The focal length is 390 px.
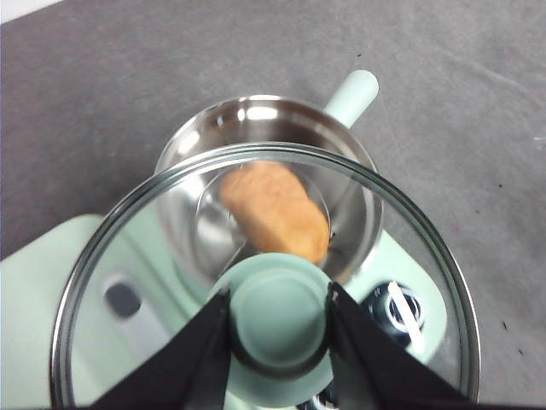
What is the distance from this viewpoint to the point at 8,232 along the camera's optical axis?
0.36 m

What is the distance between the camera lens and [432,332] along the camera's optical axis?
0.32 metres

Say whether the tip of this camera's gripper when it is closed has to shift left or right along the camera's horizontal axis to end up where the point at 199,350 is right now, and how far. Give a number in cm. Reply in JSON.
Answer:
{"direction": "left", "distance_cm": 1.8}

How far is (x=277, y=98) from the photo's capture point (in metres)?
0.30

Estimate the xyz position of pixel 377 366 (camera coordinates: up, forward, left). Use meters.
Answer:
(-0.032, 0.077, -0.019)

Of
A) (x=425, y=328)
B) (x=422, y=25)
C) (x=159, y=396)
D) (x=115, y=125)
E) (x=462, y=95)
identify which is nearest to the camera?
(x=159, y=396)

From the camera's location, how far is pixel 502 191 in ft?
1.52

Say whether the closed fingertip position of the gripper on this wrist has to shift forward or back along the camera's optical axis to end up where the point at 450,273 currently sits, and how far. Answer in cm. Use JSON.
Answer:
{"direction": "forward", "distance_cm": 4.1}

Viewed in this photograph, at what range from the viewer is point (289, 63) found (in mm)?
505

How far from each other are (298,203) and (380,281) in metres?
0.12

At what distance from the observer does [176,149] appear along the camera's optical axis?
0.886 ft

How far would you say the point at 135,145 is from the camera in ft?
1.39

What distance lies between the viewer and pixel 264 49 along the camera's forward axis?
51.0 cm

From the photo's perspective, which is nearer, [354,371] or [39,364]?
[354,371]

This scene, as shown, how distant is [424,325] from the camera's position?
1.053ft

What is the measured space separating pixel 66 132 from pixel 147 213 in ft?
0.93

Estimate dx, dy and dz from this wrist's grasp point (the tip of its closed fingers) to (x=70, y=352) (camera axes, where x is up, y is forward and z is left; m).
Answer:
(-0.026, 0.024, 0.080)

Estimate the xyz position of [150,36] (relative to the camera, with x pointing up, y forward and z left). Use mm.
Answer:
(213, 492, 162)

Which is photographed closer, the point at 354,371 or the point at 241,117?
the point at 354,371

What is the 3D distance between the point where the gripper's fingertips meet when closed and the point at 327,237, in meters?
0.15

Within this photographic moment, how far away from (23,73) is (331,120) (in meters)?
0.37

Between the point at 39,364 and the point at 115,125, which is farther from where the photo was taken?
the point at 115,125

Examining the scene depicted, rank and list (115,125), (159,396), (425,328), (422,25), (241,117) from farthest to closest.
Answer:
(422,25) > (115,125) > (425,328) > (241,117) > (159,396)

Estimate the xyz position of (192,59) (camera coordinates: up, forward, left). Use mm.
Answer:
(182, 485, 108)

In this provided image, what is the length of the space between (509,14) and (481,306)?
1.571 ft

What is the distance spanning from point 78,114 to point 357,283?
1.142 ft

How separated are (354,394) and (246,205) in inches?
7.28
